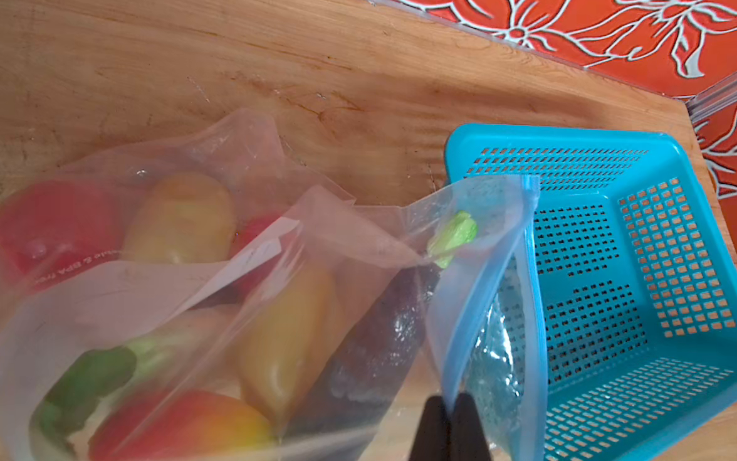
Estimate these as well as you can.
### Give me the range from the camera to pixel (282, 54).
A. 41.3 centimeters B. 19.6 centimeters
A

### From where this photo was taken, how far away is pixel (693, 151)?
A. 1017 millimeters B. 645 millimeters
B

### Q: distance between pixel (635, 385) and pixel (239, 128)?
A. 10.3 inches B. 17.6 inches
B

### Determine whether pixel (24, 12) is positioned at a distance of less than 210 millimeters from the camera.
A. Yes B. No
B

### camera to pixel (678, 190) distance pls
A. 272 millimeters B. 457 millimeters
B

